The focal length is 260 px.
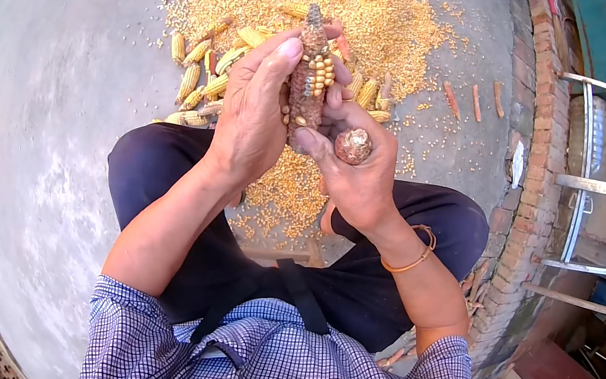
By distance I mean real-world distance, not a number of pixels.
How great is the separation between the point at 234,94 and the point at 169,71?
0.654 metres

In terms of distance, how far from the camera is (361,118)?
0.667ft

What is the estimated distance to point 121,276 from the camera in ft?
0.737

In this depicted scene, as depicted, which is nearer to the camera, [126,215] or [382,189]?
[382,189]

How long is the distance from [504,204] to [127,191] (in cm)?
123.0

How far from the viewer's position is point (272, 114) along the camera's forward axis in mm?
170

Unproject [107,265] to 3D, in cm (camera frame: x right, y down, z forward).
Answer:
(-22.5, 9.3, 22.9)

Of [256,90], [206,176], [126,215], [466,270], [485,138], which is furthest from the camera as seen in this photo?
[485,138]

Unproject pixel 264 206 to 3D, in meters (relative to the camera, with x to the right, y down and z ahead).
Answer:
(-0.115, 0.051, 0.762)

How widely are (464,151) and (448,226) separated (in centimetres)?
62.8

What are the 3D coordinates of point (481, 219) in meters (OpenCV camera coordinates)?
(0.253, 0.048, 0.302)

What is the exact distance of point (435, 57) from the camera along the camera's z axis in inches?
27.78

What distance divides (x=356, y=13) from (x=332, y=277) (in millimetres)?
707

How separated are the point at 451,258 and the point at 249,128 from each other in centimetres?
31.0

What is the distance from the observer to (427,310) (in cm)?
28.3

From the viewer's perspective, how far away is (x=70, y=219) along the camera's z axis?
2.274ft

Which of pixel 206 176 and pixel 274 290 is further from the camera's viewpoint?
pixel 274 290

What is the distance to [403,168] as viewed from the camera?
0.772 meters

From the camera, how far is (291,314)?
0.347m

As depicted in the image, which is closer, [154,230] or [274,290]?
[154,230]

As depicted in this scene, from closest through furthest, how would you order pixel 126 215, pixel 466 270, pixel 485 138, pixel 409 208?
1. pixel 126 215
2. pixel 466 270
3. pixel 409 208
4. pixel 485 138

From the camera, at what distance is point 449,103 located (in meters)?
0.739

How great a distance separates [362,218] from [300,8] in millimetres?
657
